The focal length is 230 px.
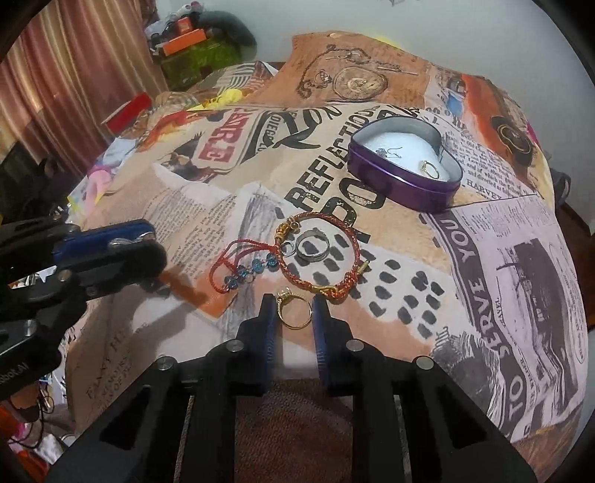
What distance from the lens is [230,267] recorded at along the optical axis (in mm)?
137

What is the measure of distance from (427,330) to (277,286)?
3.67 inches

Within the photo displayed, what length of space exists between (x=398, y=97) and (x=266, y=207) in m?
0.403

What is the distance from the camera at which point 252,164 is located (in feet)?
0.686

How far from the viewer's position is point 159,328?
112 mm

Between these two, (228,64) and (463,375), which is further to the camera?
(228,64)

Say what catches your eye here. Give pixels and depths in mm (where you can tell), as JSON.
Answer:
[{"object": "curtain", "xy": [56, 93]}, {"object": "purple heart-shaped tin", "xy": [405, 164]}, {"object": "red-and-gold braided bracelet", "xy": [320, 256]}, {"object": "earring", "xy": [389, 151], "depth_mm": 174}, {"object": "small gold ring", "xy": [430, 169]}]

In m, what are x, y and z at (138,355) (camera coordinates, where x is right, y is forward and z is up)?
(-0.090, 0.104, -0.065)

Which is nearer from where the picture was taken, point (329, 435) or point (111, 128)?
point (329, 435)

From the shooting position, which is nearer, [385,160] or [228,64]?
[385,160]

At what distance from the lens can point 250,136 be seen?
0.250 metres

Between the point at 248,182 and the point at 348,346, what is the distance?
15.6cm

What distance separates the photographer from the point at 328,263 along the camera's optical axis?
138 mm

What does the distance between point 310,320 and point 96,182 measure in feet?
2.519

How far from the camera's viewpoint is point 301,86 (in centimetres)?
44.7

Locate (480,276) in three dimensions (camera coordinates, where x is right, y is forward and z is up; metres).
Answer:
(0.136, 0.121, -0.022)

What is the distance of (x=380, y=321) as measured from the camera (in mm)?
118

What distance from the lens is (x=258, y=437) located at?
0.233ft
